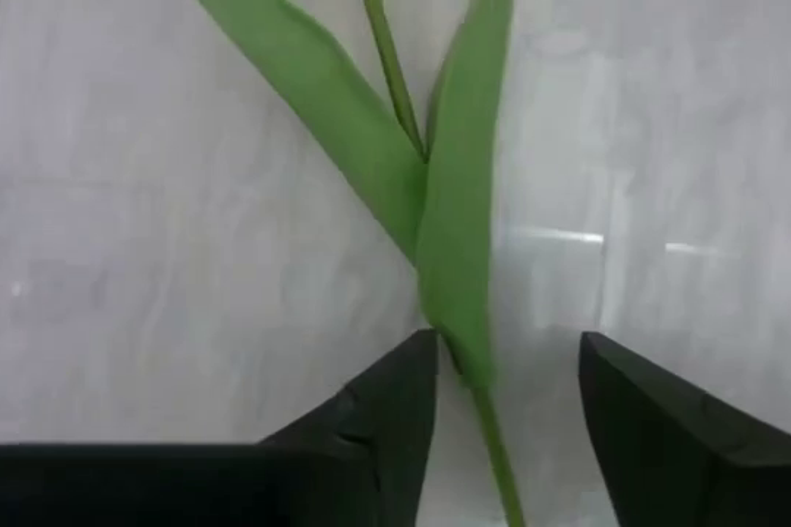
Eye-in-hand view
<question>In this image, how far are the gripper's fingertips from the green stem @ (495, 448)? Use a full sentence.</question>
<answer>Measured from the fingertips, the green stem @ (495, 448) is 2.4 centimetres away.</answer>
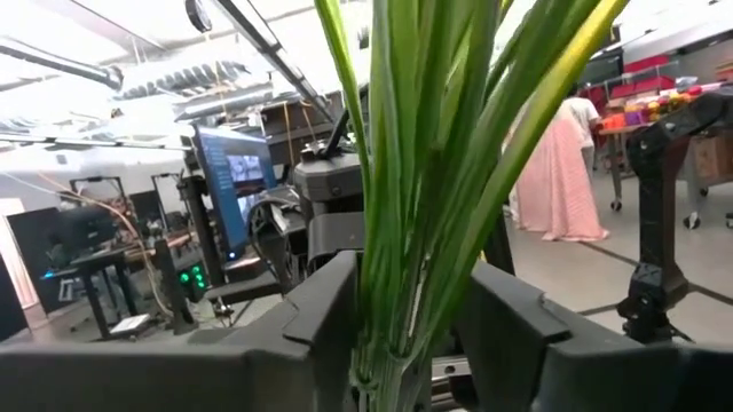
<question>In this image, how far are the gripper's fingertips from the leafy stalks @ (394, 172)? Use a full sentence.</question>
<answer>Measured from the fingertips, the leafy stalks @ (394, 172) is 3.5 centimetres away.</answer>
